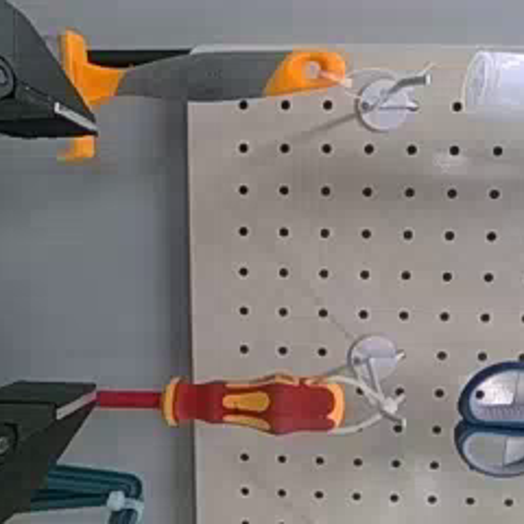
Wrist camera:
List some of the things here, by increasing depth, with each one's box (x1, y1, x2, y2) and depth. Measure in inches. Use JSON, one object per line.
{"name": "red yellow screwdriver", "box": [96, 373, 345, 434], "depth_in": 9.9}
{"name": "white hook", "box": [360, 66, 432, 114], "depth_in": 12.3}
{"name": "white hook", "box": [321, 336, 406, 434], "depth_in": 13.6}

